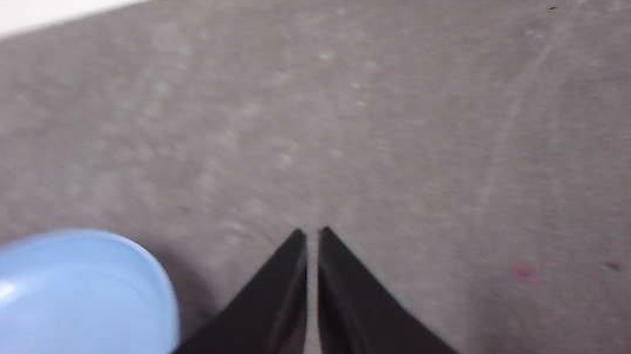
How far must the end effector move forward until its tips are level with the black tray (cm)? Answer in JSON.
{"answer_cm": null}
